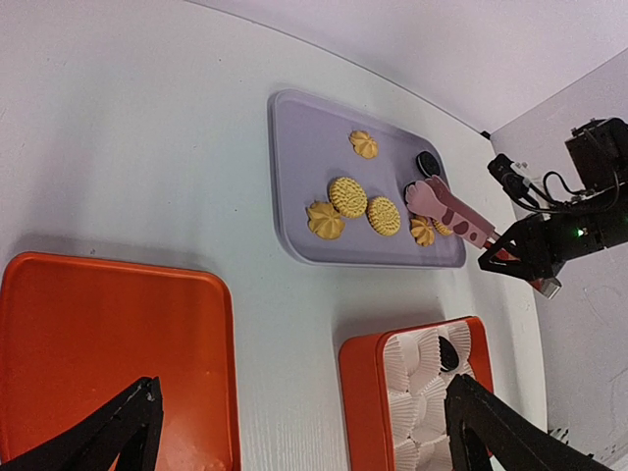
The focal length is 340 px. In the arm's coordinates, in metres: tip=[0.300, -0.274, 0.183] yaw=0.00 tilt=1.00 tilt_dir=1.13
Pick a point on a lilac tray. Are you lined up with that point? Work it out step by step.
Lilac tray: at (312, 152)
Where the gripper would land, going straight down: (179, 379)
Error right in the picture ≈ 0.118 m
Error up in the picture ≈ 0.248 m
Picture right, in the arm's axes = (cos(yaw), sin(yaw)) = (cos(0.00), sin(0.00)) = (1.000, 0.000)
Picture up, in the arm's axes = (-sin(yaw), cos(yaw)) = (0.000, 1.000)
Move = error right · picture right + error up · picture up = 0.118 · (1.000, 0.000) + 0.248 · (0.000, 1.000) = (0.118, 0.248) m
New position = tip + move = (0.300, -0.274) + (0.118, 0.248) = (0.418, -0.026) m
Distance to move = √(0.118² + 0.248²) = 0.275 m
Lined up (within 0.02 m)? 0.275 ≥ 0.02, so no
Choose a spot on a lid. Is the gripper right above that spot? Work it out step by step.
Lid: at (88, 326)
Where the gripper would land, going straight down: (179, 379)
Error right in the picture ≈ -0.073 m
Error up in the picture ≈ 0.029 m
Picture right, in the arm's axes = (cos(yaw), sin(yaw)) = (cos(0.00), sin(0.00)) = (1.000, 0.000)
Picture up, in the arm's axes = (-sin(yaw), cos(yaw)) = (0.000, 1.000)
Move = error right · picture right + error up · picture up = -0.073 · (1.000, 0.000) + 0.029 · (0.000, 1.000) = (-0.073, 0.029) m
New position = tip + move = (0.300, -0.274) + (-0.073, 0.029) = (0.227, -0.245) m
Distance to move = √((-0.073)² + 0.029²) = 0.079 m
Lined up (within 0.02 m)? 0.079 ≥ 0.02, so no
